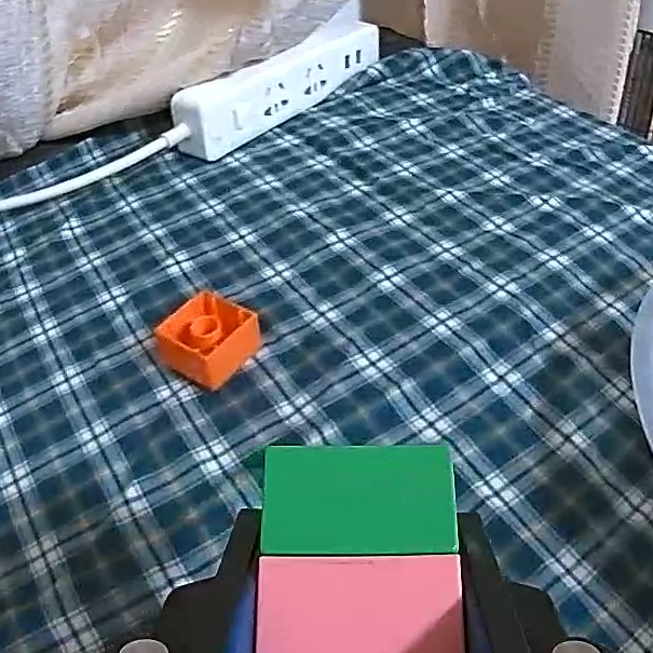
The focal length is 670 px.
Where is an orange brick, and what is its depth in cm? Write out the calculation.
Position in the image: (208, 338)
Edges: (174, 371), (240, 305)
Size in the image = √((240 - 174)² + (371 - 305)²) = 93 px
Physical size ≈ 3.9 cm
Distance from the camera = focal length × physical size / size in the image = 670 × 3.9 / 93 = 28.1 cm
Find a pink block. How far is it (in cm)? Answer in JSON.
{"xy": [359, 615], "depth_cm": 9.5}
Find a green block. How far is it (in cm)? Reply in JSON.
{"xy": [359, 497], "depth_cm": 10.6}
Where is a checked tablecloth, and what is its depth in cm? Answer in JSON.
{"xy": [52, 316], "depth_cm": 30.9}
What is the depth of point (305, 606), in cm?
9.6
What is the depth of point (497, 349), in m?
0.282
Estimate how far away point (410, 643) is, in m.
0.093
